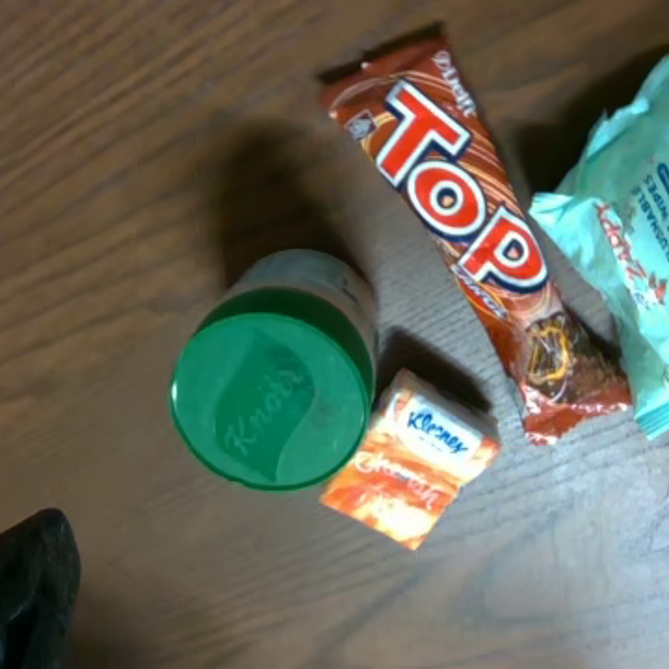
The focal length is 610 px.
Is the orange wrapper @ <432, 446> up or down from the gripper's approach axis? down
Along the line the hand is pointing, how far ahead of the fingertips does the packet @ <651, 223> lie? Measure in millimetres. 135 mm
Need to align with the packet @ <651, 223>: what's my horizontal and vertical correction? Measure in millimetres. 99 mm right, 18 mm up
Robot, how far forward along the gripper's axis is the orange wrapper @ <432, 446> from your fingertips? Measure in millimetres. 139 mm
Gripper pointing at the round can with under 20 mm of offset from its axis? nope
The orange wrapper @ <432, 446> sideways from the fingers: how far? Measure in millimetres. 27 mm right
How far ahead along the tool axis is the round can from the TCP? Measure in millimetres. 94 mm
